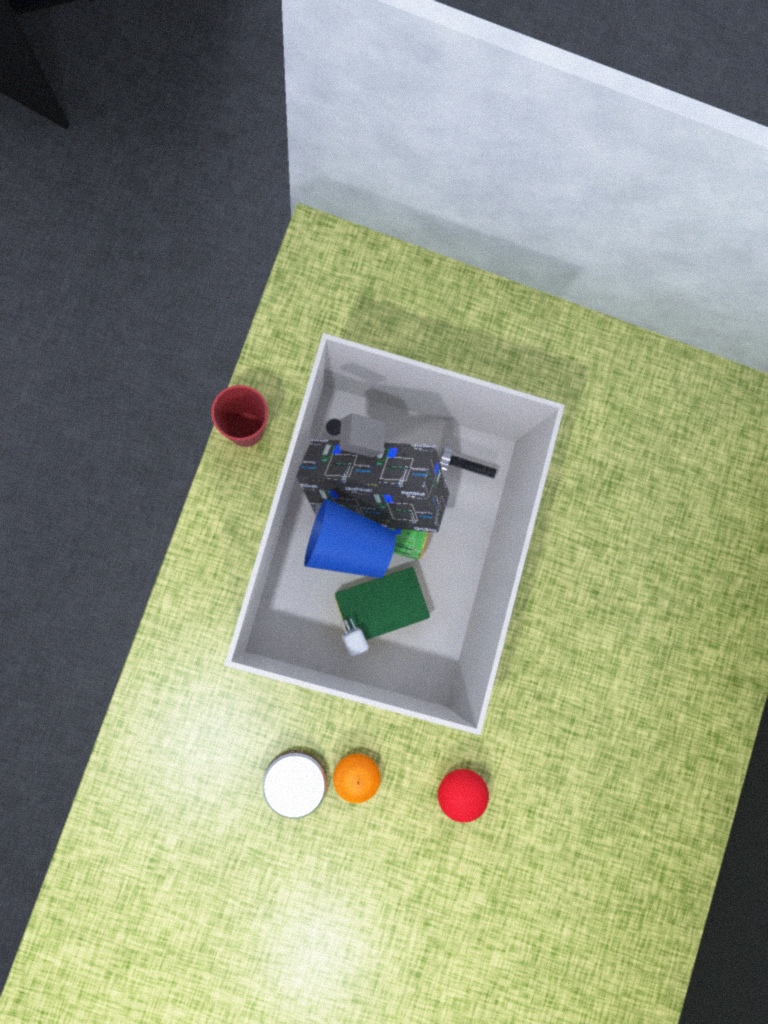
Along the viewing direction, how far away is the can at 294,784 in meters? ~1.134 m
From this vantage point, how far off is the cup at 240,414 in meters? ~1.211 m
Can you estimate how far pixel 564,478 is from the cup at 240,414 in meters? ~0.474 m
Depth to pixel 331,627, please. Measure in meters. ~1.192 m
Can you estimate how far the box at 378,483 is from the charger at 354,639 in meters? ~0.216 m
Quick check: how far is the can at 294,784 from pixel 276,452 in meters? ~0.452 m
